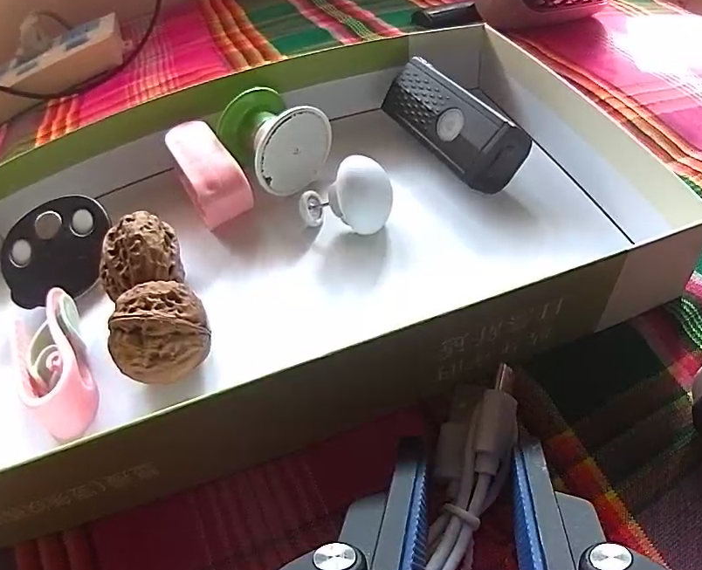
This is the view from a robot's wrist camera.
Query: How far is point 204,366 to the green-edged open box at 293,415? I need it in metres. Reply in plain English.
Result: Straight-line distance, point 204,366 to the green-edged open box at 293,415: 0.046 m.
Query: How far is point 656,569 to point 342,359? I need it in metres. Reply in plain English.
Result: Straight-line distance, point 656,569 to point 342,359: 0.072 m.
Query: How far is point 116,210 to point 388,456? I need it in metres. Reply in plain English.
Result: Straight-line distance, point 116,210 to point 388,456: 0.154 m.
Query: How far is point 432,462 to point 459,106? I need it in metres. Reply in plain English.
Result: Straight-line distance, point 432,462 to point 459,106: 0.126 m.
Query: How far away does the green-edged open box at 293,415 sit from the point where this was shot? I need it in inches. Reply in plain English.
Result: The distance between the lens and the green-edged open box at 293,415 is 4.7 in.
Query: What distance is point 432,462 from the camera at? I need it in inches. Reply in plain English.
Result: The z-distance from the camera to point 432,462 is 4.8 in.
